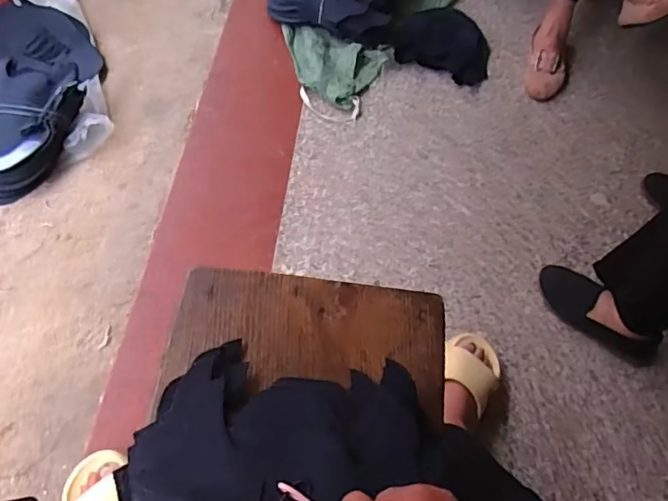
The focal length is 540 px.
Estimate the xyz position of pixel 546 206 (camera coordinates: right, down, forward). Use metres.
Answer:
(0.425, -0.088, 1.080)

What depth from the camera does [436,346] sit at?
1.514 ft

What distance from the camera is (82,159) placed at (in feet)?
3.530

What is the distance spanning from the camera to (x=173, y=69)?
1222 mm

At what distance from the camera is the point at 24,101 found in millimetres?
1038

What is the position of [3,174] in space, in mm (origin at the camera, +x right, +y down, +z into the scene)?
(-623, -143, 1026)

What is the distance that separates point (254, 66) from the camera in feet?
3.893

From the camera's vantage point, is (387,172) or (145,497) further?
(387,172)

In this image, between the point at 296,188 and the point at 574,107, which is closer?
the point at 296,188

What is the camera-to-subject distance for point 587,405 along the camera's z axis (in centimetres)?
87.2

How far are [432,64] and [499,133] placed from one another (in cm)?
22.6

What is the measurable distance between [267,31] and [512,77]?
22.79 inches

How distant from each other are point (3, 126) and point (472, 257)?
36.15 inches

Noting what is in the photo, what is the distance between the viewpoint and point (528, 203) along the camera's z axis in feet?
3.559

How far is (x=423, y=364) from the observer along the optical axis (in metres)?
0.453

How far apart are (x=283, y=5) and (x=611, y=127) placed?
0.804m

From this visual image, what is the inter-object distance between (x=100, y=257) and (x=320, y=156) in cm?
45.7

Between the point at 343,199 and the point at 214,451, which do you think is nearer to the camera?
the point at 214,451

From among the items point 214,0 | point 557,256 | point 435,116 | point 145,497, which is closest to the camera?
point 145,497

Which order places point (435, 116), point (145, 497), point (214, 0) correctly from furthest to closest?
point (214, 0) > point (435, 116) > point (145, 497)

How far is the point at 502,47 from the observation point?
131.9 centimetres

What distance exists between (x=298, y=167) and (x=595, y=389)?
2.179 feet

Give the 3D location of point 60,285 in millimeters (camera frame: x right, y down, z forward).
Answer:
(-479, 61, 950)
